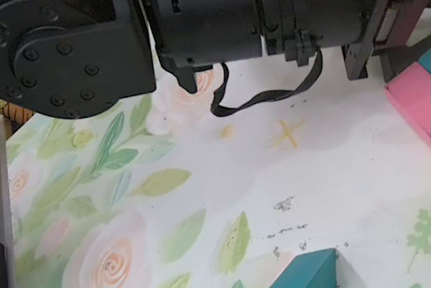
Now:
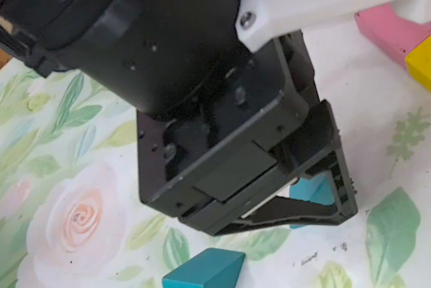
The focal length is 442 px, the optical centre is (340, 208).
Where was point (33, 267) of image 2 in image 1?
out of view
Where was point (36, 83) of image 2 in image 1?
[79, 121]
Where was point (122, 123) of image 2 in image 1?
[155, 172]
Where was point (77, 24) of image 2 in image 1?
moved
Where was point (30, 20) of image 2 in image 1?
moved
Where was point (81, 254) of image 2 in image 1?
out of view
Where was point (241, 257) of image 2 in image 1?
out of view
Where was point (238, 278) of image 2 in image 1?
out of view
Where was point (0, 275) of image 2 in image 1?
out of view
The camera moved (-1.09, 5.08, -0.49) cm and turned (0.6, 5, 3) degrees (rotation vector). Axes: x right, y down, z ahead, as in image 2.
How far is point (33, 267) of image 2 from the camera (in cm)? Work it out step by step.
In image 1: out of view, so can't triangulate
Estimated depth ≈ 33.9 cm
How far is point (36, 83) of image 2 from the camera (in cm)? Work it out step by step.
In image 1: (79, 121)
Lens distortion: small, but non-square pixels can throw off triangulation
Estimated depth ≈ 45.7 cm
